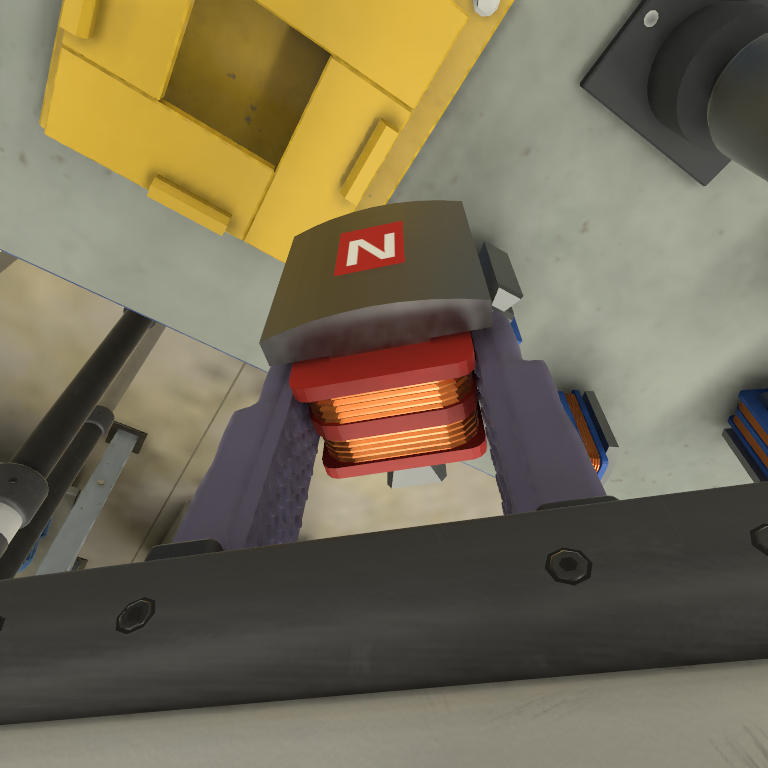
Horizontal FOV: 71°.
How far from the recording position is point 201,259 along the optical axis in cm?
35.9

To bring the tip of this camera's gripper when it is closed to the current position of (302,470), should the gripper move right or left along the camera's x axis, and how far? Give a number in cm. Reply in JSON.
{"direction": "left", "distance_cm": 2.2}

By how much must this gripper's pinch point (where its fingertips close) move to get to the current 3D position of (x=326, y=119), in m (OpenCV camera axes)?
(-0.030, -0.119, 0.102)

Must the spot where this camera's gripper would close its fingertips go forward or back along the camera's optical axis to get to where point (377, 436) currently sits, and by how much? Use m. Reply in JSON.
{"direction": "back", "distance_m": 0.021}

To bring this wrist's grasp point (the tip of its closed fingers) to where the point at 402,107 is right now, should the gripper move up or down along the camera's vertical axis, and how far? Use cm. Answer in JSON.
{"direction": "up", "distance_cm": 12.3}

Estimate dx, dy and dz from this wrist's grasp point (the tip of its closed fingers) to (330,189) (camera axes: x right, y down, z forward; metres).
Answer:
(-0.030, -0.094, 0.123)

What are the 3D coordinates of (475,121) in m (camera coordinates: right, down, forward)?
(0.052, -0.149, 0.303)

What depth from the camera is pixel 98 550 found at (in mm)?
1967

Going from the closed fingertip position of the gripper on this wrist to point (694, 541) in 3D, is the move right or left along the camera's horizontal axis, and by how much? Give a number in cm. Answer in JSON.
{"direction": "right", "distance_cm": 3.0}

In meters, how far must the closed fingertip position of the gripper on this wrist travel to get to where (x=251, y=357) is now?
0.278

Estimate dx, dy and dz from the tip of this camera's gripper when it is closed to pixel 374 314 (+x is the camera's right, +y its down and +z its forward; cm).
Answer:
(-0.5, -0.9, -3.3)

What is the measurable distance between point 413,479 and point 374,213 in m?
0.080

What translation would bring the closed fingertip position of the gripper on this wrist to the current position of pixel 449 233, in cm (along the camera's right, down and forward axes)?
(1.5, -3.4, -0.8)

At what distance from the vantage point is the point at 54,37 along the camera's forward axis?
28.1 centimetres

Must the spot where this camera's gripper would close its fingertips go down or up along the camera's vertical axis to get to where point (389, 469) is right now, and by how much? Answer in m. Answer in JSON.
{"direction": "down", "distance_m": 0.029}

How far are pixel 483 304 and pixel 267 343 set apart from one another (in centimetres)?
5.0

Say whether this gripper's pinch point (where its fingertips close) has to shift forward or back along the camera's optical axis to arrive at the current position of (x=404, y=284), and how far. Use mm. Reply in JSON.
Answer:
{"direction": "back", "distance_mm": 29}

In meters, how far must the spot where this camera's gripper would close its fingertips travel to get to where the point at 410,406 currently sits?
0.030

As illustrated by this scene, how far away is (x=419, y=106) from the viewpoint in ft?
0.956

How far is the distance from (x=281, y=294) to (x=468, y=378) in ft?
0.177
